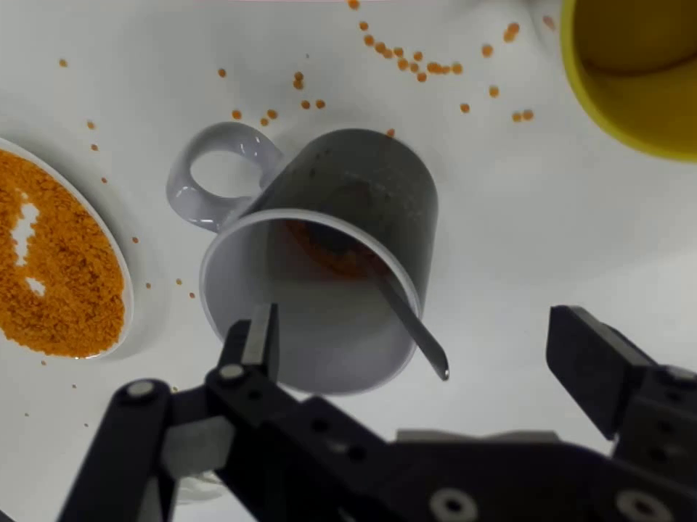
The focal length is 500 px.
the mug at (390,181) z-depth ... 8.4 inches
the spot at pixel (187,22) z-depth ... 9.5 inches
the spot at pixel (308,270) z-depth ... 10.9 inches
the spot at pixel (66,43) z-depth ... 10.3 inches
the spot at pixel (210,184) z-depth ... 11.3 inches
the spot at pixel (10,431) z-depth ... 20.0 inches
